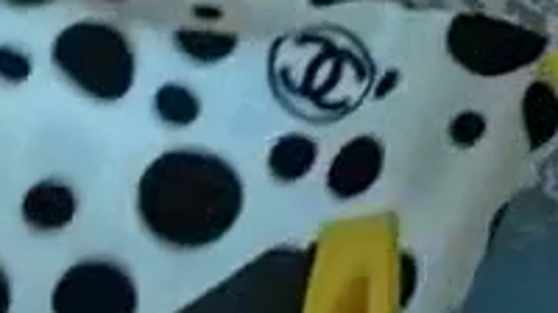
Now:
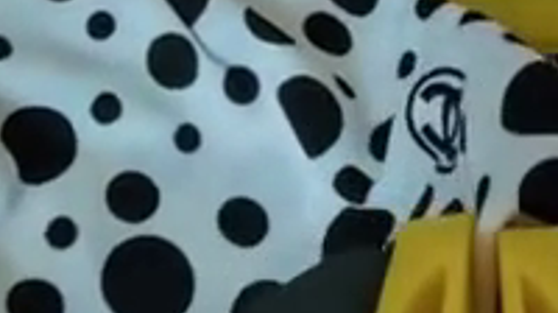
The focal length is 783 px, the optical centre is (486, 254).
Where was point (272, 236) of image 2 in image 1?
[80, 210]
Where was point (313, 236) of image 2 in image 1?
[123, 196]
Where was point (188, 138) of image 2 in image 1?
out of view
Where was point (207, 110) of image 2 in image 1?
out of view
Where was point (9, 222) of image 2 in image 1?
out of view
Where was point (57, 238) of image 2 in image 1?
out of view
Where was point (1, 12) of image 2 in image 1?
out of view
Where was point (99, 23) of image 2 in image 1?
out of view
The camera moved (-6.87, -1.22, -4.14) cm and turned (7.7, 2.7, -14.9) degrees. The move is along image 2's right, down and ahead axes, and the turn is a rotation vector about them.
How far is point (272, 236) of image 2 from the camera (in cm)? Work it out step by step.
Same point in image 1: (80, 210)
Lens distortion: too large to triangulate
Estimated depth ≈ 28.8 cm
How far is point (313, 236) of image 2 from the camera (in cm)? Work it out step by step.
Same point in image 1: (123, 196)
Lens distortion: too large to triangulate
Estimated depth ≈ 29.5 cm
